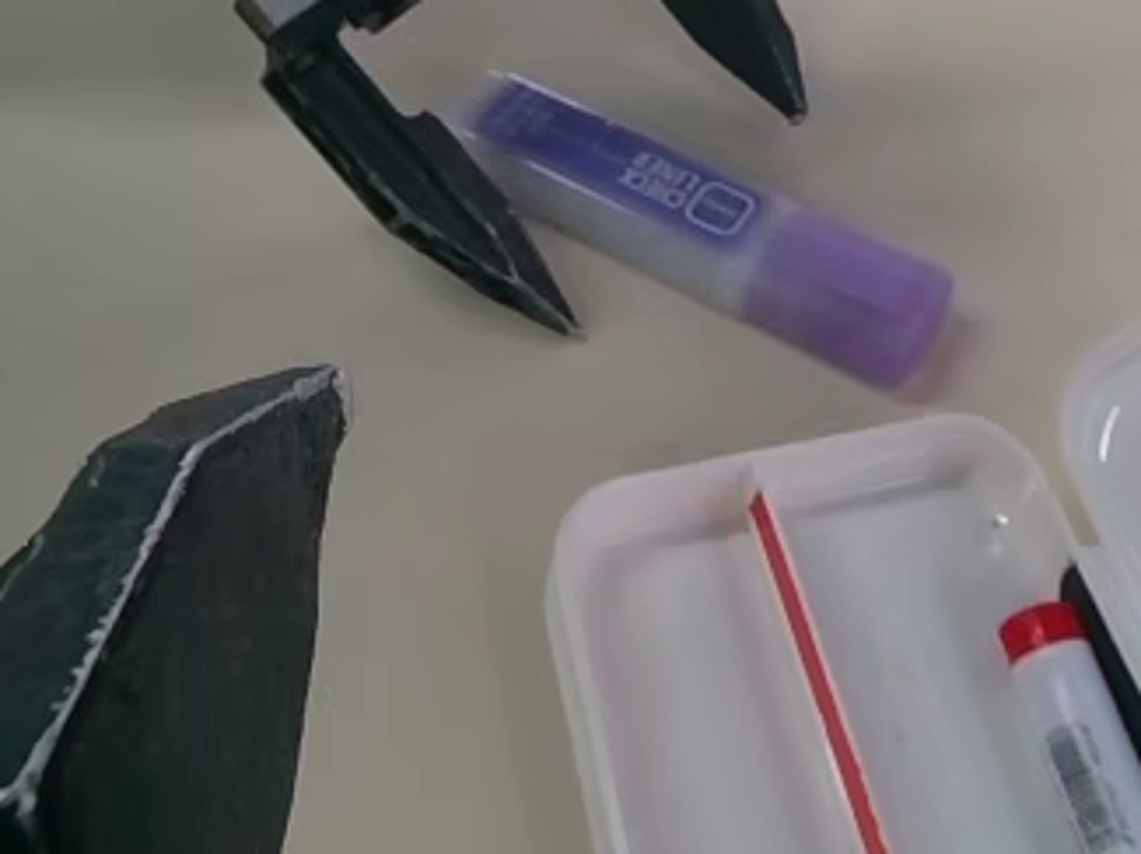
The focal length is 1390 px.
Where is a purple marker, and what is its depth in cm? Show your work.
Location: (719, 239)
Endpoints: (456, 110), (933, 338)
Apparent size = sqrt((933 - 456)**2 + (338 - 110)**2) = 529 px
True size ~ 11.2 cm
Depth = focal length * true size / apparent size = 1390 * 11.2 / 529 = 29.4 cm
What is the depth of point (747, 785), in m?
0.22
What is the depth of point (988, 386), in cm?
27.2
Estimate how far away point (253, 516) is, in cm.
8.2
